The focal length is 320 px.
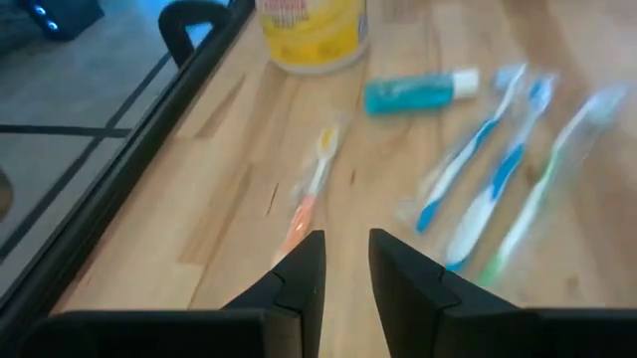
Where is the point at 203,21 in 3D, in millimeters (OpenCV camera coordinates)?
(-146, -201, 399)

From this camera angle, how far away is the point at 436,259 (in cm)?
18.8

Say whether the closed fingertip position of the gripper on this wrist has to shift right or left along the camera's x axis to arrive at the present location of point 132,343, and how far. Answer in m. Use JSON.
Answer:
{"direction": "left", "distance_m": 0.031}

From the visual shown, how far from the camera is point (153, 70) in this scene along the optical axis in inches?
84.16

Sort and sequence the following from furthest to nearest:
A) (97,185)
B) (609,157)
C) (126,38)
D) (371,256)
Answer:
(126,38) > (97,185) > (609,157) > (371,256)

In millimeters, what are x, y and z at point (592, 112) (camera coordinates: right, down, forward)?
(195, -50, 228)

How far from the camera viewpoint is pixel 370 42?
35.0cm

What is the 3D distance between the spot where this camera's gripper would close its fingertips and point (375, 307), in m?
0.09

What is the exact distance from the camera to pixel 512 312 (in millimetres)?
40

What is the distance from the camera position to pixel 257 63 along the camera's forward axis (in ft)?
1.19

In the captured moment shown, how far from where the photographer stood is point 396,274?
7.8 cm

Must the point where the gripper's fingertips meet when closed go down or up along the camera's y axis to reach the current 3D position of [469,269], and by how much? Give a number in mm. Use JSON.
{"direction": "down", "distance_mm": 31}

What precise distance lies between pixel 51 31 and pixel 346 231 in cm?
350.1

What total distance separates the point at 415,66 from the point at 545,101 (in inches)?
4.58

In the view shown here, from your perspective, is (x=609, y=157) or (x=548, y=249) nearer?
(x=548, y=249)

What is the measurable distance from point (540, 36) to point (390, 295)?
343mm

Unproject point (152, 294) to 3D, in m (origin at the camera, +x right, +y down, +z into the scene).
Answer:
(-0.108, 0.073, 0.205)

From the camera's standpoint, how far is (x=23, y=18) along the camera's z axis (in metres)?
2.75

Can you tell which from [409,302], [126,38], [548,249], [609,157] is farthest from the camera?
[126,38]

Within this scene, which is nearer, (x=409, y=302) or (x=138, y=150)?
(x=409, y=302)

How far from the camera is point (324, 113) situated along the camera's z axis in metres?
0.29

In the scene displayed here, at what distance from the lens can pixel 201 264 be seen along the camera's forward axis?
8.40 inches

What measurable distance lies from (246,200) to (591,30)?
35.3 centimetres

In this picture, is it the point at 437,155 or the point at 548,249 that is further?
the point at 437,155

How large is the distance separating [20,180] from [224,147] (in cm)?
199.5

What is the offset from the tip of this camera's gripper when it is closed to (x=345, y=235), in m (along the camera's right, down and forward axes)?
(0.006, 0.015, 0.100)

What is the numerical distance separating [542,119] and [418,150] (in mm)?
97
